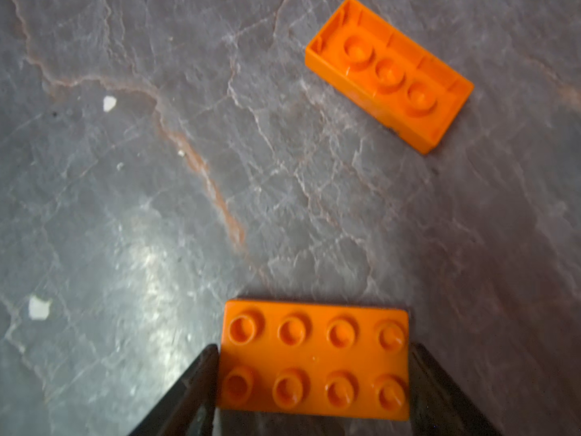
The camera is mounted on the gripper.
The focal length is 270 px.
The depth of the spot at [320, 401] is 8.9 cm.
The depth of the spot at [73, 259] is 11.1 cm.
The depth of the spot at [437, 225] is 11.0 cm.
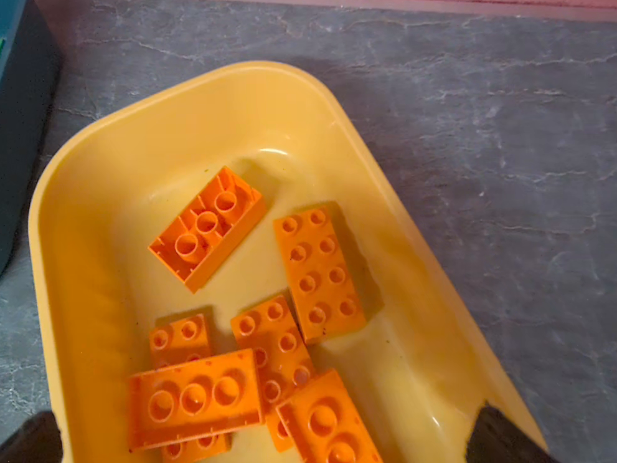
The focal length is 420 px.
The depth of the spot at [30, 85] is 25.8 cm.
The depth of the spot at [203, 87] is 22.0 cm.
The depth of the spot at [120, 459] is 18.3 cm.
